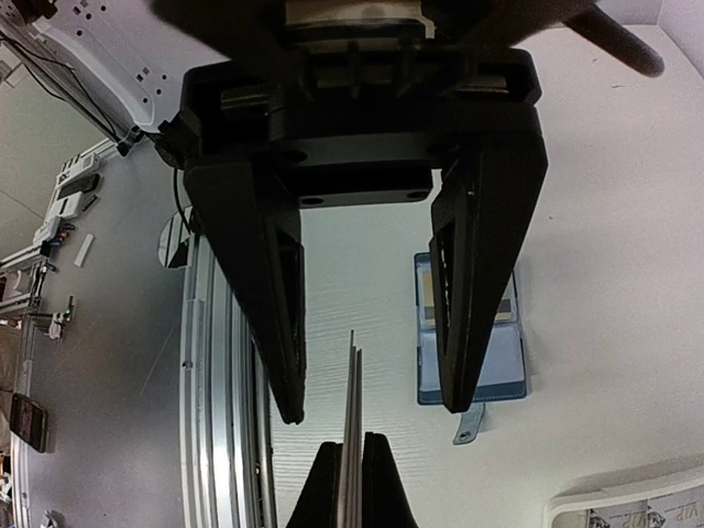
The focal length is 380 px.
depth of pixel (x=504, y=81)
[cm] Digits only.
9.1
Distance, pixel (x=113, y=295) to pixel (x=504, y=81), in cm? Digits only.
60.3
Depth order question: does pixel (x=292, y=154) come after pixel (x=594, y=70) going away from the camera? Answer yes or no.
No.
Distance of pixel (x=207, y=440) from the lens, in cm? Digits only.
38.3
What's the camera's distance to pixel (x=631, y=277), in cm? Digits only.
31.8
Estimate the distance that separates pixel (x=292, y=154) and pixel (x=207, y=440). [cm] Digits only.
39.5
